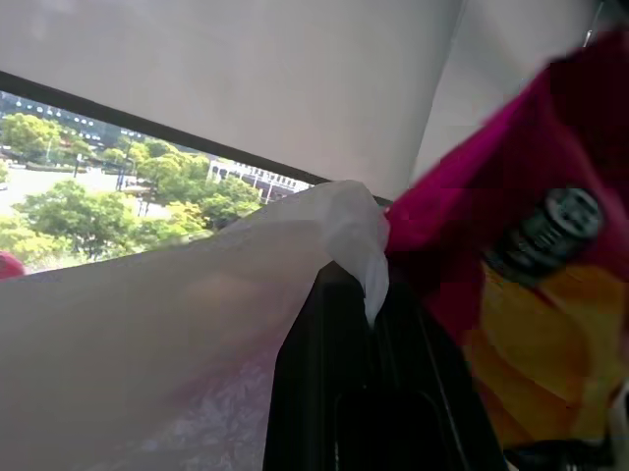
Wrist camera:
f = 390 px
Question: For this image, determine the depth of the spot at (67,137). Measure in centimetres.
Answer: It's 73 centimeters away.

Question: For this image, determine the depth of the spot at (272,162). Measure in centimetres.
Answer: It's 97 centimeters away.

Question: For this image, determine the depth of the spot at (315,27). Measure in centimetres.
Answer: It's 88 centimeters away.

Question: For this image, determine the depth of the spot at (280,45). Measure in centimetres.
Answer: It's 86 centimeters away.

Question: For this image, determine the depth of the spot at (364,192). Measure in centimetres.
Answer: It's 9 centimeters away.

Question: For this image, determine the depth of the spot at (144,45). Measure in centimetres.
Answer: It's 71 centimeters away.

Question: How far does the camera sit from the spot at (162,78) (centimetres)?
Answer: Roughly 75 centimeters from the viewpoint.

